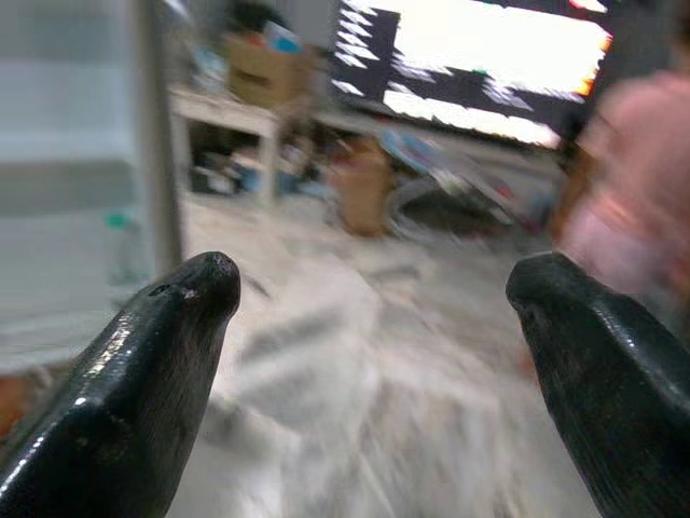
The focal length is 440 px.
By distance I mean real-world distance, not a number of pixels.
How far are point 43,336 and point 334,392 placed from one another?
0.641m

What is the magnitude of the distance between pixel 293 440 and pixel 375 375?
28.8 centimetres

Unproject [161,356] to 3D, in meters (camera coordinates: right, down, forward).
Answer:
(-0.028, 0.016, 0.067)

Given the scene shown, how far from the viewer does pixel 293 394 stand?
107.4cm

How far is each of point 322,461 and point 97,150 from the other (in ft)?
2.422

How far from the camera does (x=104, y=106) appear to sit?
0.601 meters

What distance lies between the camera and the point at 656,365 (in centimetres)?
6.1

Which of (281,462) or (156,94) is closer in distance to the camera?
(156,94)

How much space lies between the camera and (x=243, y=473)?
2.942ft

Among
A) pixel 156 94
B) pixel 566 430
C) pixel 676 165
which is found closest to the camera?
pixel 566 430

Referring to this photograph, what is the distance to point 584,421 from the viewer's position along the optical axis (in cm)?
7.3

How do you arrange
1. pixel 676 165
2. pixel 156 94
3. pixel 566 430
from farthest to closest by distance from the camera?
pixel 676 165 → pixel 156 94 → pixel 566 430

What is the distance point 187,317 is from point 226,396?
105.5 cm

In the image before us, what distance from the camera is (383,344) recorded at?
1.257 meters

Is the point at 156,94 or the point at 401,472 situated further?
the point at 401,472

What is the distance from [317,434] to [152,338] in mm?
1006

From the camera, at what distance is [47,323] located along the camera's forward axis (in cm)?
70.6

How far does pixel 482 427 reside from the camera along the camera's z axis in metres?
1.053

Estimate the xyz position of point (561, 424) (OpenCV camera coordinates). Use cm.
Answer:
(4.1, 3.2, 8.3)

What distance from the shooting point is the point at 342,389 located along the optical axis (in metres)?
1.104

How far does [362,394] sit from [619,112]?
859 mm

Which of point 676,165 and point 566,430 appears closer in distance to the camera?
point 566,430

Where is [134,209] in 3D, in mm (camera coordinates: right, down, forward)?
(-324, -68, 680)
